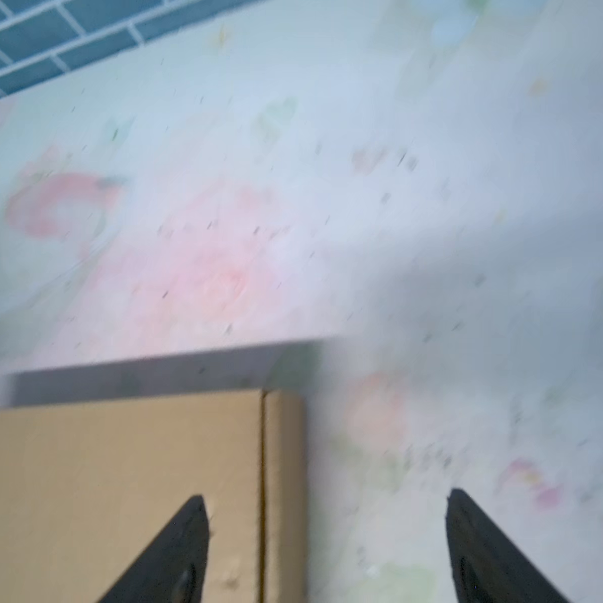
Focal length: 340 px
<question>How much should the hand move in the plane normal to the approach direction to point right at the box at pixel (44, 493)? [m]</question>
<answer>Shift 0.172 m to the left and 0.100 m down.</answer>
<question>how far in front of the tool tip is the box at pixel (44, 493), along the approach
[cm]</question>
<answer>Around 8.3 cm forward.</answer>
